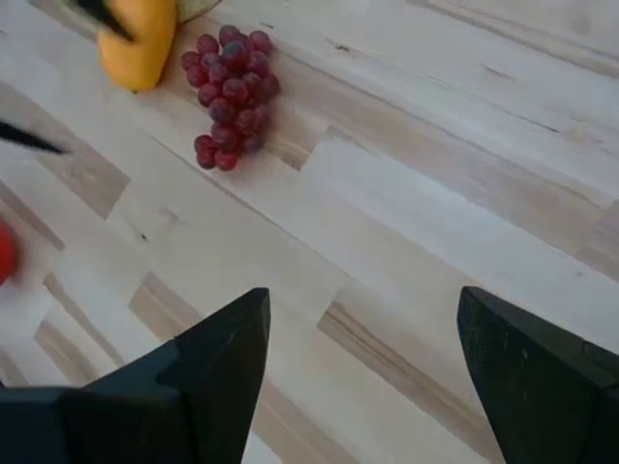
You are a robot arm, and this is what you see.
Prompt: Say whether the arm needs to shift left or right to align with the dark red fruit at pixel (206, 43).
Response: left

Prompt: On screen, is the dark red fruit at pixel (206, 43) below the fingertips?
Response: no

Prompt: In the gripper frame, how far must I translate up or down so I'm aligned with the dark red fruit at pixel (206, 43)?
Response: up: 3.3 inches

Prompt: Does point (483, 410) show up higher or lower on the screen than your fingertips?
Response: lower

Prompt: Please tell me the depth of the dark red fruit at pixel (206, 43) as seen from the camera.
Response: 13.5 inches

